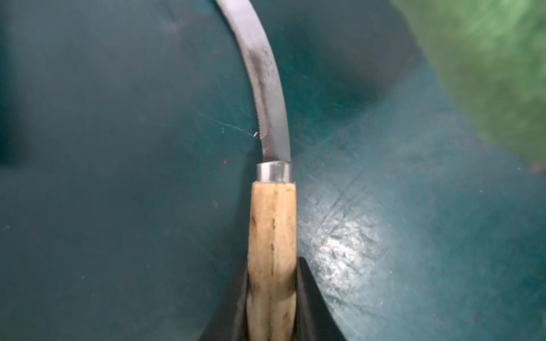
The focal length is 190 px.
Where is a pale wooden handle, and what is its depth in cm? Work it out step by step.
Position in the image: (272, 236)
Opposite edges: (247, 261), (296, 263)
Span in pixels = √((296 − 247)² + (263 − 261)²) = 49 px
Real span ≈ 1.9 cm
Distance = focal length × real span / span in pixels = 190 × 1.9 / 49 = 7.4 cm
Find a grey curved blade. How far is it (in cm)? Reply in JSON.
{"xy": [262, 51], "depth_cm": 9.7}
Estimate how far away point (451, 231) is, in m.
0.10
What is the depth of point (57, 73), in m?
0.10
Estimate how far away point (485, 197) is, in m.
0.10
